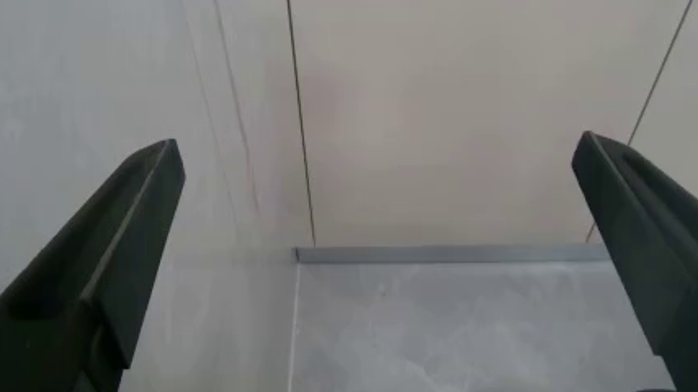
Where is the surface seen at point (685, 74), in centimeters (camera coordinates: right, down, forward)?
(37.5, -13.6, 58.8)

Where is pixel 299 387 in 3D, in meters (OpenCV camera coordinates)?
(-0.068, 0.268, 0.752)

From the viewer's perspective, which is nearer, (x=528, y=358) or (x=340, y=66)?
(x=340, y=66)

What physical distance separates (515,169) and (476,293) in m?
0.248

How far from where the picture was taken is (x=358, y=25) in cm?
52.4

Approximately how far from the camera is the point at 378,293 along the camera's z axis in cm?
84.2

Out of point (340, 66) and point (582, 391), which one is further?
point (582, 391)

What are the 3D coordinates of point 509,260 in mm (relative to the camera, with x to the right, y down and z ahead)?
(258, 104, 863)

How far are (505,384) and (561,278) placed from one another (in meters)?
0.204

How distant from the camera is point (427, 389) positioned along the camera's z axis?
2.478ft

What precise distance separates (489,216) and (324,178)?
24.2cm

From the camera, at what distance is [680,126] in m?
0.650

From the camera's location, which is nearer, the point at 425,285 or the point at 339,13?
the point at 339,13

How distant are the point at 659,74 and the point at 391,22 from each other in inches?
12.05

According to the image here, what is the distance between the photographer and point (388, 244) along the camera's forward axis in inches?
30.99

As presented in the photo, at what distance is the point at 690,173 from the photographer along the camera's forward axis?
708 millimetres

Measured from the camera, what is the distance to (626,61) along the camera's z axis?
22.24 inches

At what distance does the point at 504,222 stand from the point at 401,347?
0.772 feet

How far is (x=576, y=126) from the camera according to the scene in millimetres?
631

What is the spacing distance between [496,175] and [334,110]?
234 mm

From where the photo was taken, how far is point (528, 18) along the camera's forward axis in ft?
1.726
